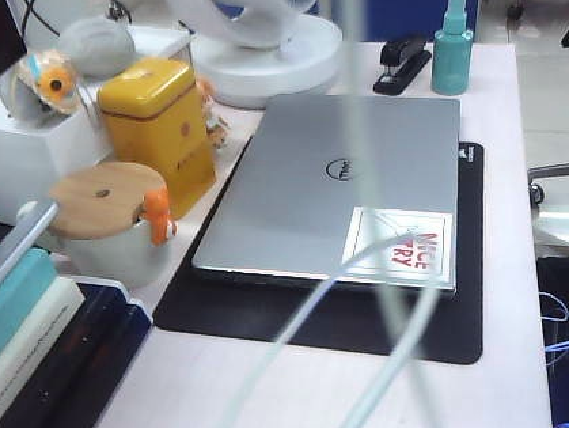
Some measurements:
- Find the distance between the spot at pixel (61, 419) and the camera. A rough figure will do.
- 0.42 m.
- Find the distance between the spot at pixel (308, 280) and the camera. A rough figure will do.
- 0.52 m.
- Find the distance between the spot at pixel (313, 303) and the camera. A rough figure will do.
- 0.52 m.
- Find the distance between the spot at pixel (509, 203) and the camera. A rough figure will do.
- 0.60 m.
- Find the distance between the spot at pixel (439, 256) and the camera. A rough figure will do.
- 0.52 m.
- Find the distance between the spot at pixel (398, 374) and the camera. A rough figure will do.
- 0.45 m.
